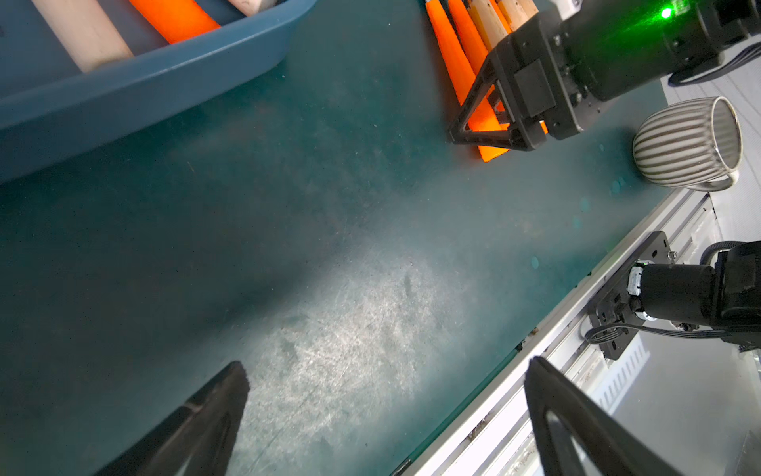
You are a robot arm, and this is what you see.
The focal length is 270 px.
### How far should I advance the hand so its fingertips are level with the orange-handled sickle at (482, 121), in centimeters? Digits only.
19.4

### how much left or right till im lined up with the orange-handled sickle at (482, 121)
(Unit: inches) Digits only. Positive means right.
3.7

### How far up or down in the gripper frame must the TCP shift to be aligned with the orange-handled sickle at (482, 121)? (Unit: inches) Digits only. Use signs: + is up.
2.5

